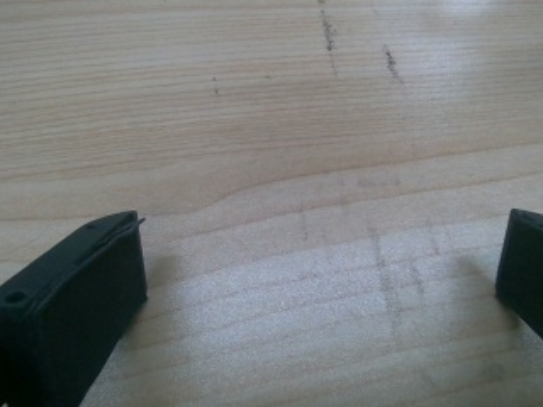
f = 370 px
Prompt: Work out whether point (442,379) or point (133,41) is the more distant one.
A. point (133,41)
B. point (442,379)
Response: A

Prompt: please estimate depth for point (272,200)
A. 117mm
B. 228mm
Response: A

Prompt: How far does point (195,65) lie from the point of view of this shot?
A. 141mm
B. 85mm
Response: A

Prompt: Distance of point (445,367) from the lens?
A. 155mm
B. 94mm
Response: B

Prompt: Report the depth value at point (537,107).
A. 255mm
B. 505mm
C. 129mm
D. 65mm
Response: C

Prompt: How far do you reckon point (195,65) is from point (537,107)?
A. 209mm
B. 126mm
C. 345mm
D. 76mm
Response: B

